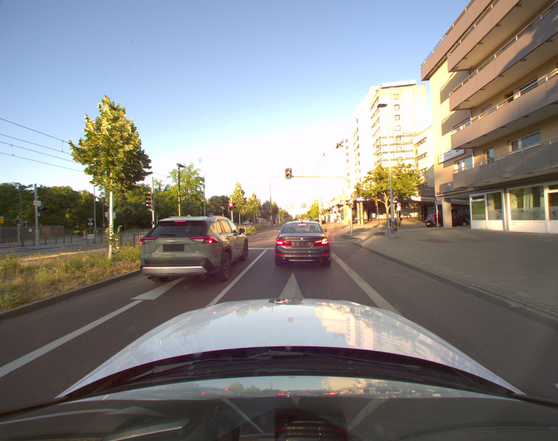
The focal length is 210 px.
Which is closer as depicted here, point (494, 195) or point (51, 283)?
point (51, 283)

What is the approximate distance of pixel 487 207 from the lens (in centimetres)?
1433

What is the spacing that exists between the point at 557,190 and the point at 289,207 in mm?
67576

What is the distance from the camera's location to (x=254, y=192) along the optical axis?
3716cm

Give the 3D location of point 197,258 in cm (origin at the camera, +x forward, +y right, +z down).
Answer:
(441, -180, 81)

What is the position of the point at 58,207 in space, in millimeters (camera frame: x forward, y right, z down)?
(36372, -39046, -1968)

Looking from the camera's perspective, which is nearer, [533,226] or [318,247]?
[318,247]

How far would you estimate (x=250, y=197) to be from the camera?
36.6 metres

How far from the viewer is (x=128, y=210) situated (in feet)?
188

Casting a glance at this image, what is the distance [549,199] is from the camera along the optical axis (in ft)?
36.3

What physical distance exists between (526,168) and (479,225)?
6213 millimetres

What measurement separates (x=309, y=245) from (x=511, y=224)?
579 inches

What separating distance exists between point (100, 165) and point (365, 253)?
1132cm

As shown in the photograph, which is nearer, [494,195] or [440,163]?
[494,195]

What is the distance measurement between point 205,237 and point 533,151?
1482 centimetres

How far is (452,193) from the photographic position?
1727 cm

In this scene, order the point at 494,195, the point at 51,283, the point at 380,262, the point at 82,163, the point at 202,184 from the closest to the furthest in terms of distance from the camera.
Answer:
the point at 51,283, the point at 380,262, the point at 82,163, the point at 494,195, the point at 202,184

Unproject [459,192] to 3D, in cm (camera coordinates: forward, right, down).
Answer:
(1672, 1412, -210)

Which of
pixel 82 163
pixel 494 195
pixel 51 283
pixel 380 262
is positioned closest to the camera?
pixel 51 283

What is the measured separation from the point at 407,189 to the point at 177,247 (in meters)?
33.7

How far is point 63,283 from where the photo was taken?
4.91 metres

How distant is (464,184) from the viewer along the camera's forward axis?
1396cm

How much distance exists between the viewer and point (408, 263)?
6415mm
